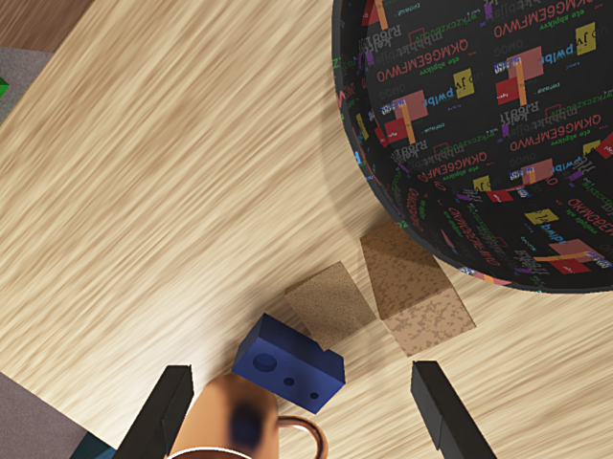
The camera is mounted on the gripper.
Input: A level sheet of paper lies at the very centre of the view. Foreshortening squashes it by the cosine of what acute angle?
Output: 23°
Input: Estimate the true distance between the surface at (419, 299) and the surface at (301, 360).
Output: 14 centimeters
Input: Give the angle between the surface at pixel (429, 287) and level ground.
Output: 90°
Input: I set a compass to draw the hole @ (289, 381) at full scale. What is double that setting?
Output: 1 centimeter
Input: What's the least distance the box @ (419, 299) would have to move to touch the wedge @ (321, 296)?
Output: 2 centimeters
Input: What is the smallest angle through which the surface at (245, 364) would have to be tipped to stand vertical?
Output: 90°
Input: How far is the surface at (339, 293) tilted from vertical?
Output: 78°
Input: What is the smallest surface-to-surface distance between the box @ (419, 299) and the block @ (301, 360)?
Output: 9 centimeters
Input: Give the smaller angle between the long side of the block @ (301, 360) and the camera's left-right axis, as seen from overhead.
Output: 34°
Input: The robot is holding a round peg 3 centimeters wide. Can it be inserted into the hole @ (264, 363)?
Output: no
